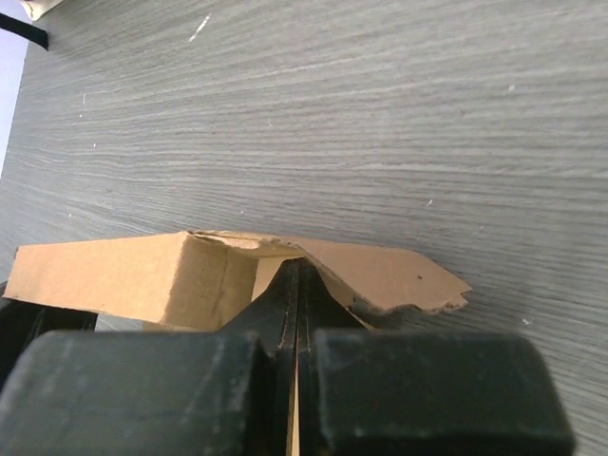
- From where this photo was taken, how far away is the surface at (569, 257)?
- approximately 11.6 cm
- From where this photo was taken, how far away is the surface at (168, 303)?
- approximately 9.3 cm
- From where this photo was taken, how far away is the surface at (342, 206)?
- approximately 16.9 cm
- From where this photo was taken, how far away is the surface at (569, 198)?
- approximately 11.8 cm
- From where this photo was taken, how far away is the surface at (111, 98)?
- approximately 33.1 cm
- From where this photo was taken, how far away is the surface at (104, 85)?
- approximately 34.3 cm
